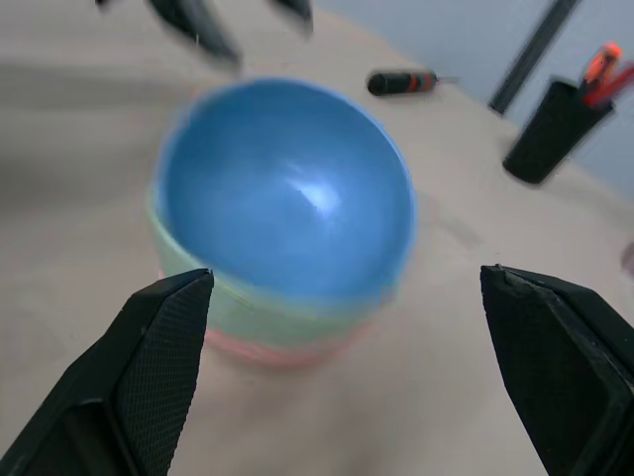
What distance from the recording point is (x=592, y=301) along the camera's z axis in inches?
2.79

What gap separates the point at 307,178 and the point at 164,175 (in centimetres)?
10.0

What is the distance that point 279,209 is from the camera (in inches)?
9.94

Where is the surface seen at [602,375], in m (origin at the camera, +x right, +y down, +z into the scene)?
(0.045, 0.021, 0.059)

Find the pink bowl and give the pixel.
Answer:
(288, 351)

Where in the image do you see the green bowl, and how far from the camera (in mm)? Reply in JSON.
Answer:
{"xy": [249, 308], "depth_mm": 161}

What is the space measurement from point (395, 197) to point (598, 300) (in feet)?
0.550

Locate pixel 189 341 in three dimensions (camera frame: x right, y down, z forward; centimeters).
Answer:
(-2.7, 2.3, 8.6)

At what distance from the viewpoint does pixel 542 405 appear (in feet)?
0.239

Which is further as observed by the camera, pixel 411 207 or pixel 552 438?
pixel 411 207

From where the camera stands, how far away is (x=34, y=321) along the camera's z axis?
21.2 cm

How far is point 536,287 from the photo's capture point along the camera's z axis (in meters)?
0.078

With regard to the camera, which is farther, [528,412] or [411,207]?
[411,207]

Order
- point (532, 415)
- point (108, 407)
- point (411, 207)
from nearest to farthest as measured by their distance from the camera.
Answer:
1. point (108, 407)
2. point (532, 415)
3. point (411, 207)

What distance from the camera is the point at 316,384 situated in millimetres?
229

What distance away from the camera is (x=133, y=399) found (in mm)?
61

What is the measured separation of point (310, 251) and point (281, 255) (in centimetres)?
1.9

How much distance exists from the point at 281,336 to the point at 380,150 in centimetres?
13.0

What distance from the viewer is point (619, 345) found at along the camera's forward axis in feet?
0.201
